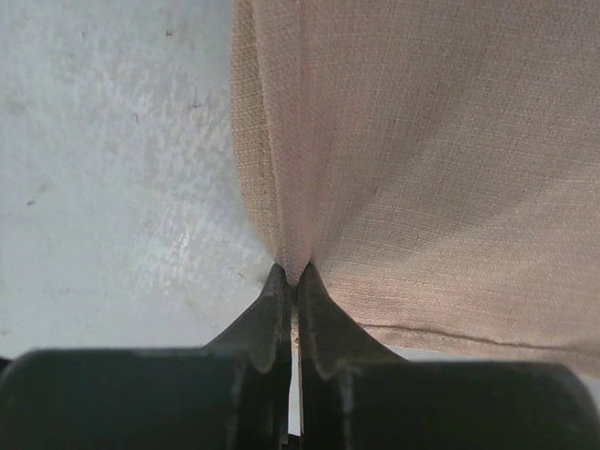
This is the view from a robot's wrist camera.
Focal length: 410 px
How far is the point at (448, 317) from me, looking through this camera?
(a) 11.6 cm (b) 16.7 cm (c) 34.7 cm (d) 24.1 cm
(b)
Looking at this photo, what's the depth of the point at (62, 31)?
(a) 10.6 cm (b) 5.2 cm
(a)
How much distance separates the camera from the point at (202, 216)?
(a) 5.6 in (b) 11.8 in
(a)
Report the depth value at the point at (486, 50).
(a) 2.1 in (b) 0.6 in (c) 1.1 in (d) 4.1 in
(d)
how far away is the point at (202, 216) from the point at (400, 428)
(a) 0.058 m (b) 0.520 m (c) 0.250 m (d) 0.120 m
(d)
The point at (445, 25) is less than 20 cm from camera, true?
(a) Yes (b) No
(a)
